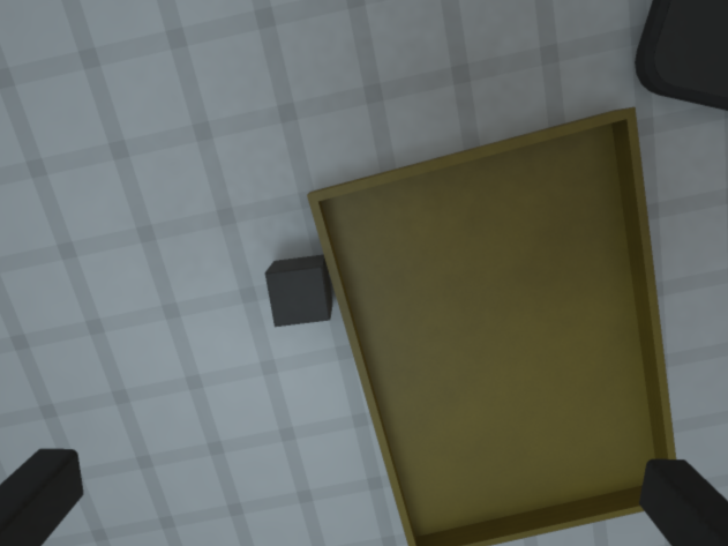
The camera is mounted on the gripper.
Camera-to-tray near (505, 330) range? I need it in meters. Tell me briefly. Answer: Depth: 0.17 metres.
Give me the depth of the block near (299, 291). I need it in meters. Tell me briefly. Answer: About 0.15 metres.
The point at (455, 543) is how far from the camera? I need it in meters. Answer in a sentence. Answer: It's about 0.18 metres away.
